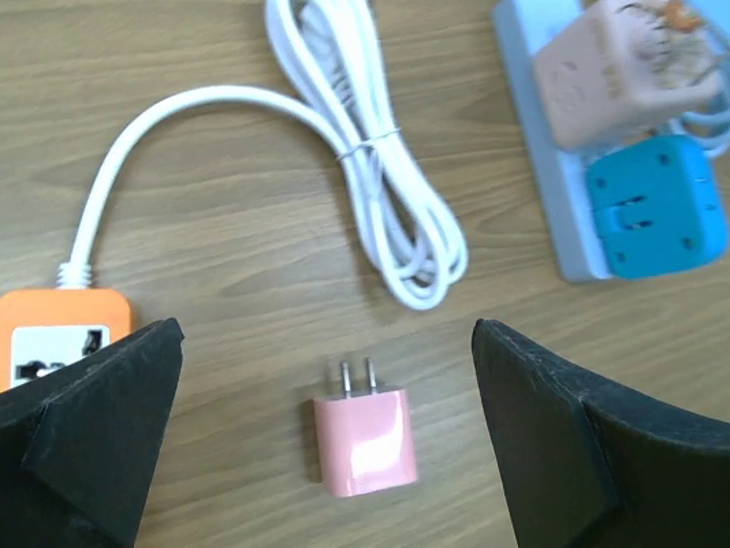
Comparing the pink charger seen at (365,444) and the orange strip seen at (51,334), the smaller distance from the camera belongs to the orange strip.
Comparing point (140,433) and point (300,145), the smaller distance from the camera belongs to point (140,433).
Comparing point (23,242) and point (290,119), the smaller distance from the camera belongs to point (23,242).
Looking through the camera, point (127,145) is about 0.23 meters away.
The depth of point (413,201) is 0.25 meters.
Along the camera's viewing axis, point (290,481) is 0.25 meters out.
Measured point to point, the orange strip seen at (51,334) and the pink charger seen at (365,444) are 0.13 meters apart.
